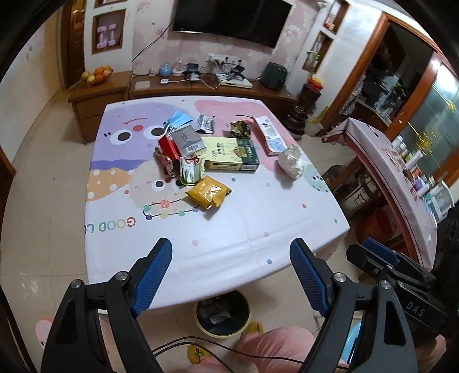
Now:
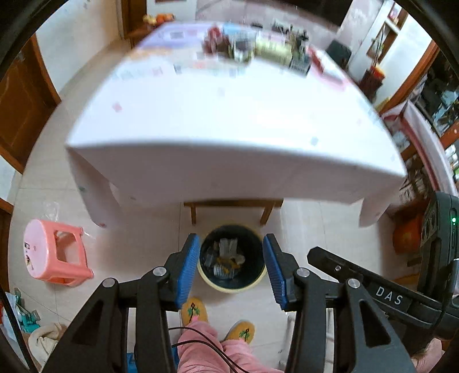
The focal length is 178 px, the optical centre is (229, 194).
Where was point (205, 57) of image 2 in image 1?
[163, 182]
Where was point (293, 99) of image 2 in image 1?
[249, 221]
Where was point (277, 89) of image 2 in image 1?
[234, 214]
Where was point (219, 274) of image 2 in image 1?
[213, 321]
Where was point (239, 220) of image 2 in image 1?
hidden
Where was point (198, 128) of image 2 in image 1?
[193, 286]
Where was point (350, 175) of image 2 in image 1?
hidden
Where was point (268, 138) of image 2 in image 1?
[239, 277]
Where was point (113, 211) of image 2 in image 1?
hidden
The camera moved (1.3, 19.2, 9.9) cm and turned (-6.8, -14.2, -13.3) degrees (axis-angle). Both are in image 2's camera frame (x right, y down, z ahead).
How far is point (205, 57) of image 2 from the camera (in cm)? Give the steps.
Match in image 1: (163, 182)
Lens distortion: too large to triangulate
Depth ~ 27.7 cm
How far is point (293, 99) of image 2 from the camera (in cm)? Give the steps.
Match in image 1: (249, 221)
Lens distortion: too large to triangulate
Depth ~ 25.4 cm
